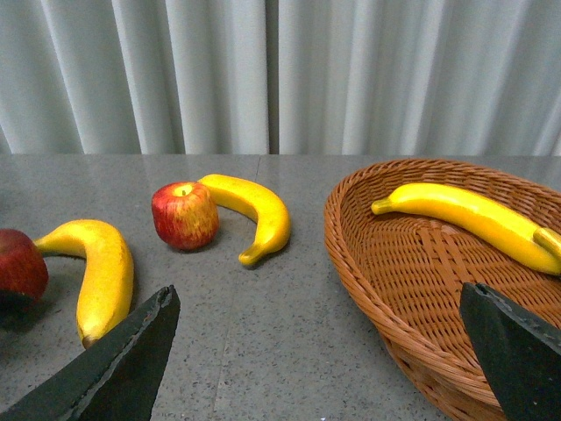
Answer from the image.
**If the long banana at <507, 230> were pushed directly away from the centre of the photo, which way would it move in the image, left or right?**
right

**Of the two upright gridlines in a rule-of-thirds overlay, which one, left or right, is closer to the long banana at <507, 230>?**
right

